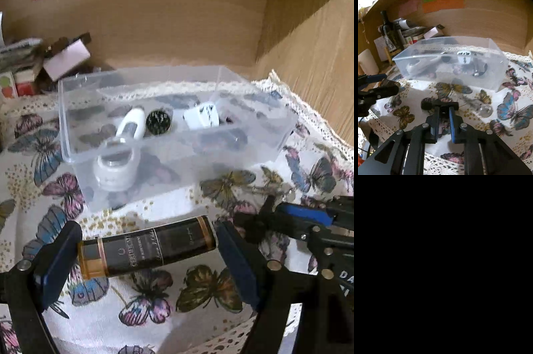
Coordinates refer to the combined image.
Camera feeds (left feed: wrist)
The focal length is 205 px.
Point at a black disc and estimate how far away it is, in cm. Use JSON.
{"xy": [158, 120], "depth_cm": 25.4}
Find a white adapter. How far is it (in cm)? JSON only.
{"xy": [201, 115], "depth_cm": 24.2}
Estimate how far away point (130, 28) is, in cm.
32.1
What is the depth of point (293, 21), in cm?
28.1
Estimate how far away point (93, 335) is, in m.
0.105
